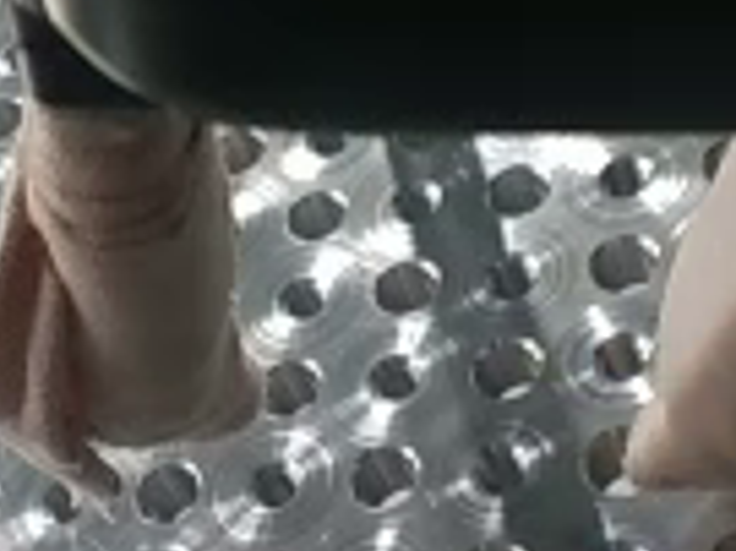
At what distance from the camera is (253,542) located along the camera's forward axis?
19.6 cm

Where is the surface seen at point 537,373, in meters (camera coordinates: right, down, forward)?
(0.020, 0.012, 0.199)

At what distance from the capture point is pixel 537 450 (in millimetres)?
192

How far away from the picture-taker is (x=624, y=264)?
0.671 ft

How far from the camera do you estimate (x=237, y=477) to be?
203 millimetres

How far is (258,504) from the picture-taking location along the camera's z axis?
0.199m

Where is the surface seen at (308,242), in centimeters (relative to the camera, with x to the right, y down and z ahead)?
(-0.8, -0.4, 22.4)

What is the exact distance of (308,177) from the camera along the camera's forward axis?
23.1 centimetres

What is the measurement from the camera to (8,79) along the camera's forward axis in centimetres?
26.8

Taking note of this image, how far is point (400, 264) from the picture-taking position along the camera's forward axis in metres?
0.216

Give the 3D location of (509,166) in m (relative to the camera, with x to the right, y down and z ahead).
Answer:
(0.019, -0.015, 0.220)

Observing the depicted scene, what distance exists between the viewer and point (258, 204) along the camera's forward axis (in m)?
0.231
